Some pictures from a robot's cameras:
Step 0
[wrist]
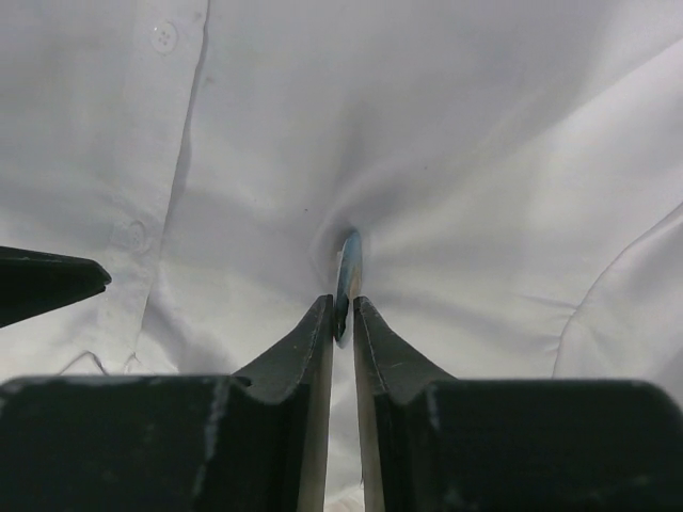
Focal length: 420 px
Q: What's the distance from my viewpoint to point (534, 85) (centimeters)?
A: 14.0cm
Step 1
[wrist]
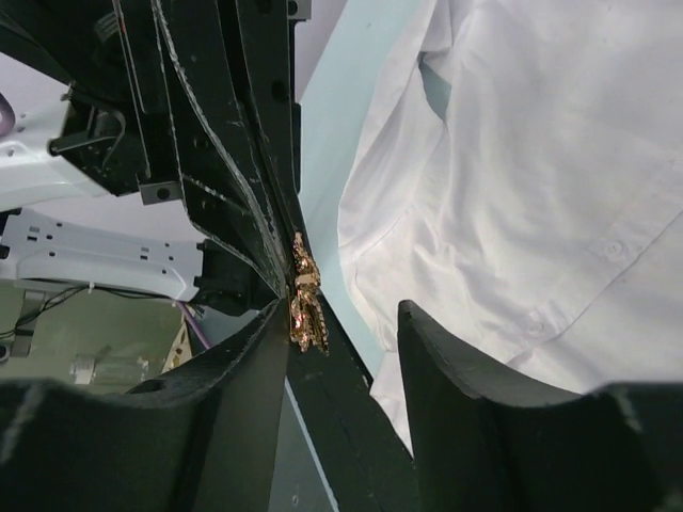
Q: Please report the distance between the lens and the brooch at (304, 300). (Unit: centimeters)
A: 15.5cm
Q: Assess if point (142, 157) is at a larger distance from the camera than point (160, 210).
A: No
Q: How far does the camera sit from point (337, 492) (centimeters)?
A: 44.9cm
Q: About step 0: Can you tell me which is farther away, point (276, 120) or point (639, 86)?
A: Point (276, 120)
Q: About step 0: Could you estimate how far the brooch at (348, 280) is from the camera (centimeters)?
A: 14.9cm
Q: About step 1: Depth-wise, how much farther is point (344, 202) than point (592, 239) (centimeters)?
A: 20.9cm
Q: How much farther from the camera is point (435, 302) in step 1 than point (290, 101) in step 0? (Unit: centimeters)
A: 23.3cm
